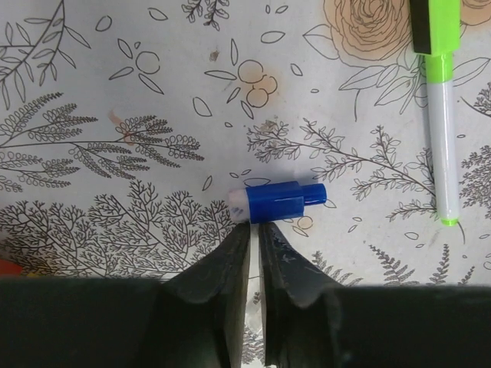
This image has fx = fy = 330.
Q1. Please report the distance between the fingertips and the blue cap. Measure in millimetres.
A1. Measured at the fingertips, my distance to the blue cap is 21 mm.

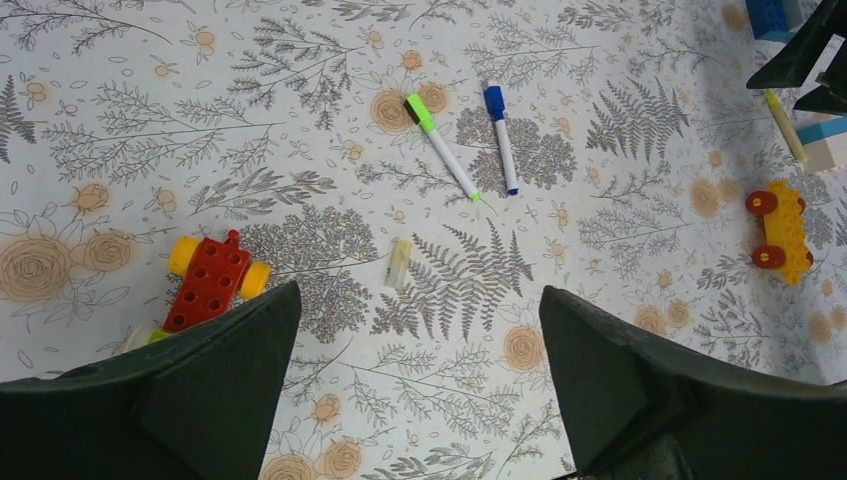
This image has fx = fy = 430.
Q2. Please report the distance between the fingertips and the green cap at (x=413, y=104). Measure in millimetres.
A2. Measured at the fingertips, my distance to the green cap at (x=413, y=104) is 260 mm.

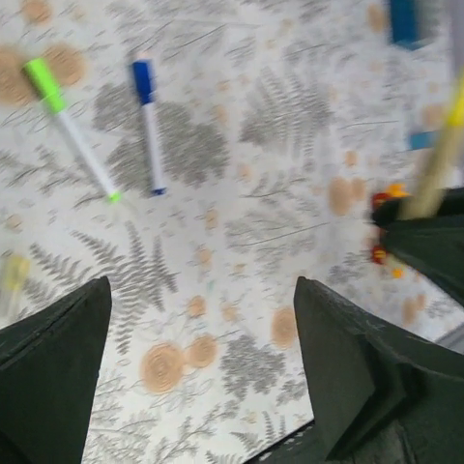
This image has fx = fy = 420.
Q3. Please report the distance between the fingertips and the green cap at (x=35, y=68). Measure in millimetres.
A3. Measured at the fingertips, my distance to the green cap at (x=35, y=68) is 205 mm.

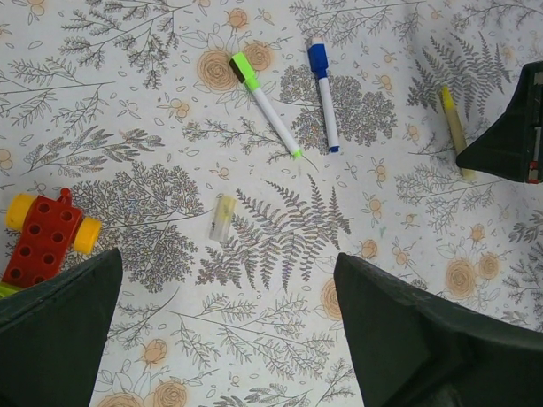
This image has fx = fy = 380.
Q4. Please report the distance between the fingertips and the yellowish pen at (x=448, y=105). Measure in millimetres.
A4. Measured at the fingertips, my distance to the yellowish pen at (x=448, y=105) is 377 mm.

